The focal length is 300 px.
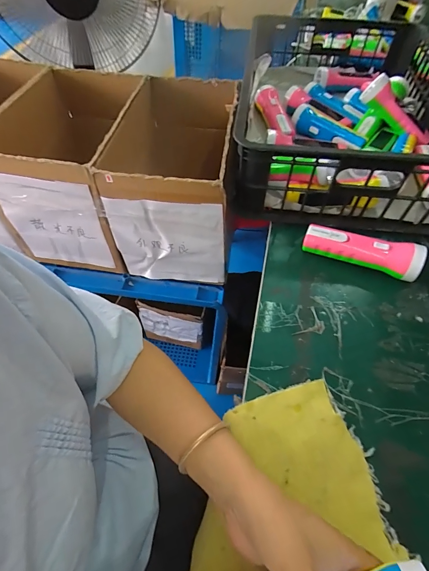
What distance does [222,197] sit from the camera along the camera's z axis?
46.7 cm

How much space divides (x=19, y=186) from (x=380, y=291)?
23.83 inches

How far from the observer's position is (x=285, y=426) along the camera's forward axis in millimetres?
329

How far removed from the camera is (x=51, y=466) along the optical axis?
0.22m

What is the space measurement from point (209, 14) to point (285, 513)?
4.600 feet

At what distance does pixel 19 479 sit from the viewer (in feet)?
0.61

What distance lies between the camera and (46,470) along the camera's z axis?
0.21 m

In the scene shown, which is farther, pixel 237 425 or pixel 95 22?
pixel 95 22

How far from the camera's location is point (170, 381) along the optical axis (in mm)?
316

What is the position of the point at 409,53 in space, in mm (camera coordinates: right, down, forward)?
(471, -561, 735)

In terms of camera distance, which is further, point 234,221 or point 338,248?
point 234,221

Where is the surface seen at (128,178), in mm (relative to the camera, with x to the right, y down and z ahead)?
(-133, -166, 462)

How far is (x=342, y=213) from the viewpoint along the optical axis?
19.63 inches

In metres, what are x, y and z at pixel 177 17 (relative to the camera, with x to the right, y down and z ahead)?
(-0.136, -0.982, 1.111)

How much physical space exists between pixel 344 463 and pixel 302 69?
0.91 m

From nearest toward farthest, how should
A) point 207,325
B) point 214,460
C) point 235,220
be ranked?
point 214,460 < point 207,325 < point 235,220

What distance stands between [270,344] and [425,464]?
0.655ft

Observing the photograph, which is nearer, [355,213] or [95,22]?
[355,213]

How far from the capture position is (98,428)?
0.36m

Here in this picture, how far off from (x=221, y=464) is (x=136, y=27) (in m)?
0.94

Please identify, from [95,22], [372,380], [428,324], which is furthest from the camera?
[95,22]

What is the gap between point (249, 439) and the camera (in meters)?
0.32

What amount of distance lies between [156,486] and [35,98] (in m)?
0.83
